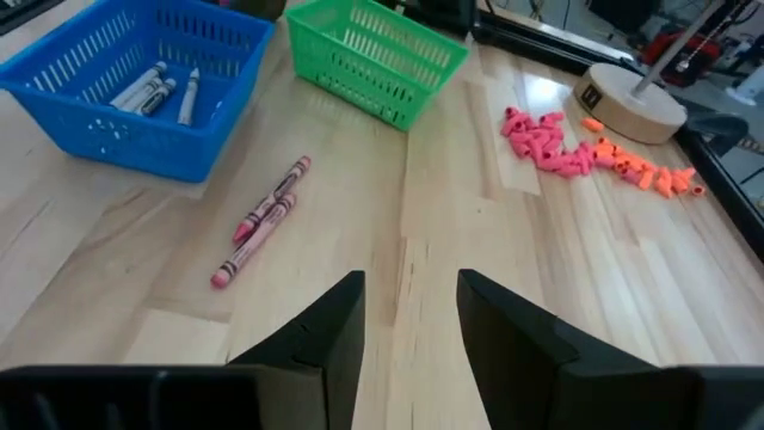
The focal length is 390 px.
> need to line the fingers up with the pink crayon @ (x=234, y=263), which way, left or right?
left
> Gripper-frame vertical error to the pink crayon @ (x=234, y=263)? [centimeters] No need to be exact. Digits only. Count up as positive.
-5
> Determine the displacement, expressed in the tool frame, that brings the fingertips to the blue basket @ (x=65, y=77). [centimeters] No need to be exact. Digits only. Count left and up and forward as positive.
[21, 5, 16]
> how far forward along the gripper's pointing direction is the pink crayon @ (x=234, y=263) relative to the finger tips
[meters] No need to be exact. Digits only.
0.11
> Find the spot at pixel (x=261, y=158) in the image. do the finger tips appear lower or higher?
lower
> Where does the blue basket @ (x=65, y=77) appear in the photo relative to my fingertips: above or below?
above
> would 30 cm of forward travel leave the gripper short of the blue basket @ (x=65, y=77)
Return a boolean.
false
